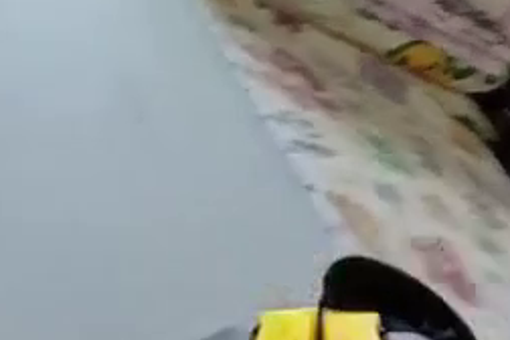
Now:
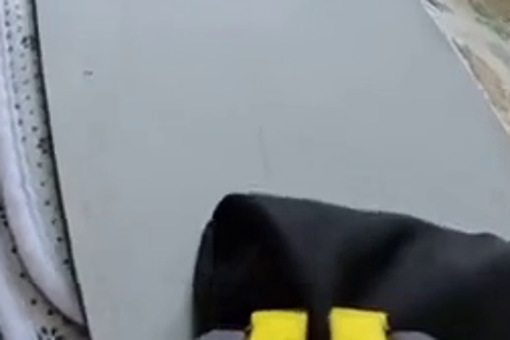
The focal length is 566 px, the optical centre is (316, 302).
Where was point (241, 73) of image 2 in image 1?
[27, 293]
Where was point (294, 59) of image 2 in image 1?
[95, 264]
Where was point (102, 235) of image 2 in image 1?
out of view
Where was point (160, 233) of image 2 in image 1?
out of view
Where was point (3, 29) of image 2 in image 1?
out of view
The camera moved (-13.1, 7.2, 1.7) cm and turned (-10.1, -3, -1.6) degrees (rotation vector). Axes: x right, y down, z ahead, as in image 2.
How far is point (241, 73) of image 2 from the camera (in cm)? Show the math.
In image 1: (27, 293)
Lens distortion: too large to triangulate
Depth ≈ 34.8 cm
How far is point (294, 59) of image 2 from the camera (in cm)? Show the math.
In image 1: (95, 264)
Lens distortion: too large to triangulate
Depth ≈ 39.8 cm
